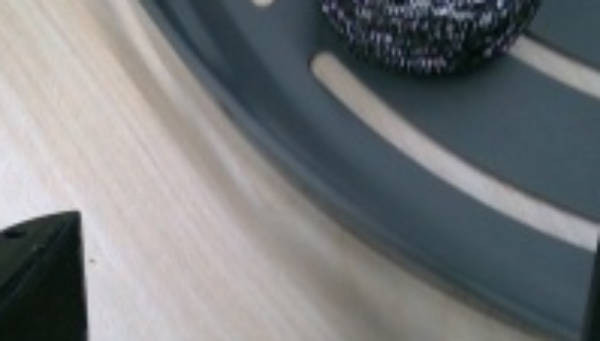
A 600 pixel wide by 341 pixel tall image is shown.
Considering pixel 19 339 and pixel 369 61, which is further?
pixel 369 61

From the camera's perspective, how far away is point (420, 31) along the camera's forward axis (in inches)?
6.20

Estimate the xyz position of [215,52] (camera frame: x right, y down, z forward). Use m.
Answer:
(-0.024, -0.034, 0.189)

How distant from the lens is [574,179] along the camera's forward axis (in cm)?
18.0

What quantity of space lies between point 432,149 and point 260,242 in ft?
0.178

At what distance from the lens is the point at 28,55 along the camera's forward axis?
0.194 m

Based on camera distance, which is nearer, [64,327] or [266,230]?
[64,327]

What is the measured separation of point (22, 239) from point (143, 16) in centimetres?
12.4

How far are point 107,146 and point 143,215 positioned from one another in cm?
2.3

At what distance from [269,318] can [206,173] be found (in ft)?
0.145

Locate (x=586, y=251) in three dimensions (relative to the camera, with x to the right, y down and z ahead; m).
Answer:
(0.076, 0.022, 0.177)

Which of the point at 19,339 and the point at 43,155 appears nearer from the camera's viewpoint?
the point at 19,339

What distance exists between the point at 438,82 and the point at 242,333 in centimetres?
8.8

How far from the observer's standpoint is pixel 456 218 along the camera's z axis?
0.179m

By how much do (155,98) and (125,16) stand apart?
2.7cm

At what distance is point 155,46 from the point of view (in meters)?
0.193

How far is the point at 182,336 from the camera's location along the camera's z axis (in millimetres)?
178

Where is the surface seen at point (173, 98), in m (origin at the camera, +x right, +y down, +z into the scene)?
(-0.037, -0.021, 0.190)

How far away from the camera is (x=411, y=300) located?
177 mm

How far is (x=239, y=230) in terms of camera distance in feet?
0.598

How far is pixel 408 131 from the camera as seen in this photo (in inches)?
7.30
